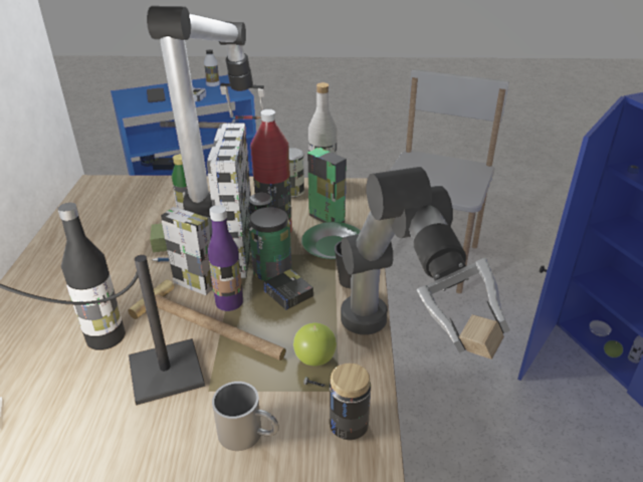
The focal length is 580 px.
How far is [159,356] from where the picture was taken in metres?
1.038

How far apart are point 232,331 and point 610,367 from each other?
5.661ft

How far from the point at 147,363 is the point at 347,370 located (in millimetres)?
395

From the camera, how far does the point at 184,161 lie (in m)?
1.264

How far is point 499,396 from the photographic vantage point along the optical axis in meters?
2.147

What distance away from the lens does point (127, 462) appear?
922 millimetres

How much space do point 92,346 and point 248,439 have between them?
1.287 feet

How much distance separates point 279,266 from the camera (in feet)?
4.161

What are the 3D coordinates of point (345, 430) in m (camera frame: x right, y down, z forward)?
(0.038, 0.304, 0.933)

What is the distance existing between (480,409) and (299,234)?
109.7cm

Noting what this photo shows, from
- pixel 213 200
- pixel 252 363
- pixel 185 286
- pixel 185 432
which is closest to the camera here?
pixel 185 432

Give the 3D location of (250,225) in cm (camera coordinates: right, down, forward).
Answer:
(-15.1, -3.3, 123.8)

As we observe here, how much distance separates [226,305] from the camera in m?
1.205

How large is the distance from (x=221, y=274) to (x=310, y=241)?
30.7 cm

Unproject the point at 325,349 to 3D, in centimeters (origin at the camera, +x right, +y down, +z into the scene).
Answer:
(0.6, 19.6, 104.8)

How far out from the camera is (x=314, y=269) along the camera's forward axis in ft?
4.362

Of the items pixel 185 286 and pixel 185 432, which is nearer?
pixel 185 432

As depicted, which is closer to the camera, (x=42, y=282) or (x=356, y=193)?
(x=42, y=282)

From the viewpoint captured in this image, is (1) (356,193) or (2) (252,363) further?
(1) (356,193)

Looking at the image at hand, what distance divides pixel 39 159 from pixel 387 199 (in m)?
1.025

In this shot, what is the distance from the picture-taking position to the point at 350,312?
1.157 metres

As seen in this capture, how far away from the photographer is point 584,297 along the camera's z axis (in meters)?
2.416

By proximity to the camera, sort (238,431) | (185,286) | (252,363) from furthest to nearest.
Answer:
(185,286)
(252,363)
(238,431)
